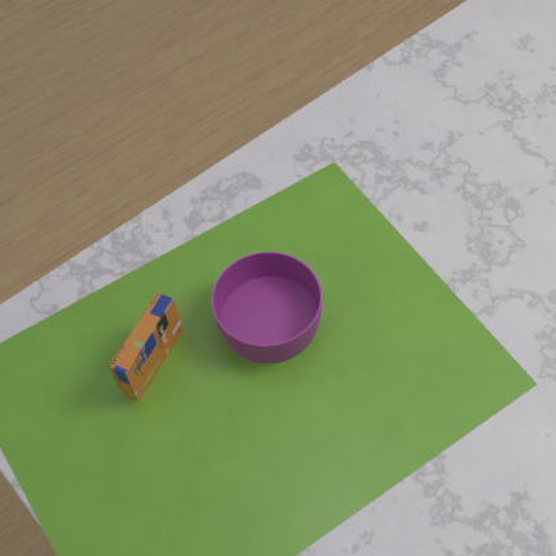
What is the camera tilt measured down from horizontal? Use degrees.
58 deg
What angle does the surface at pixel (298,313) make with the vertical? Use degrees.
90 deg
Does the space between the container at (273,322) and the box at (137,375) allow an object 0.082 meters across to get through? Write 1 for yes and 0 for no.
0
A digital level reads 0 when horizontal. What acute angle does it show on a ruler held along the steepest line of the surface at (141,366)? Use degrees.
90 deg
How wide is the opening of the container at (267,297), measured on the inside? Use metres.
0.126 meters
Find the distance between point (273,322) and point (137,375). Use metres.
0.178 meters
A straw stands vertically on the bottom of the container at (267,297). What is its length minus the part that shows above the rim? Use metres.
0.048 meters
